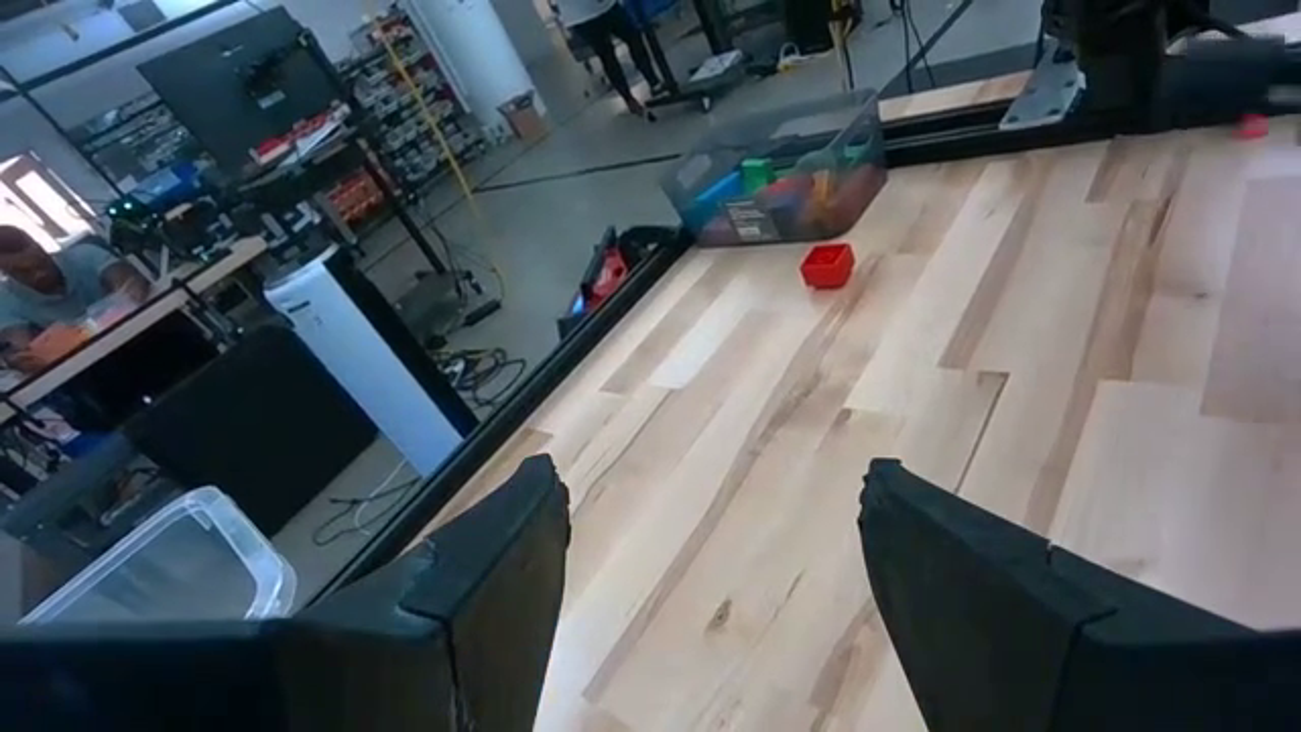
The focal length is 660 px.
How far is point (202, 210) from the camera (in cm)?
302.0
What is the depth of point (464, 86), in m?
5.17
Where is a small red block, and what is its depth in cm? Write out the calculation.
Location: (828, 263)
Edges: (801, 266), (854, 266)
Apparent size = 854 - 801 = 53 px
True size ≈ 4.1 cm
Depth = focal length * true size / apparent size = 660 * 4.1 / 53 = 51.1 cm
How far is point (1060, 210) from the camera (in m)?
0.47
